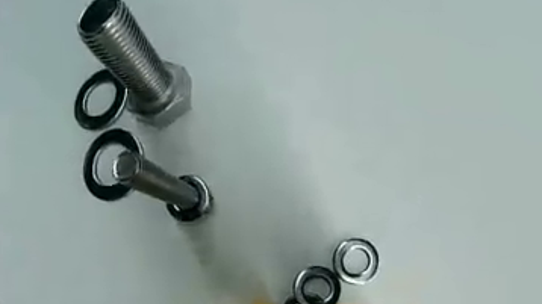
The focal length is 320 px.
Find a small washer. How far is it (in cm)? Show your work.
Position in the image: (348, 247)
Opposite edges: (333, 260), (379, 260)
Size in pixels = 379 − 333 = 46 px
Actual size ≈ 1.9 cm
Distance from the camera = focal length × actual size ÷ size in pixels = 320 × 1.9 ÷ 46 = 13.2 cm
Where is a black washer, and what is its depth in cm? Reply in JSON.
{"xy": [103, 77], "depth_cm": 14.8}
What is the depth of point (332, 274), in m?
0.124
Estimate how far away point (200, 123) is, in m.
0.141
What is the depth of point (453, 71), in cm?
14.9
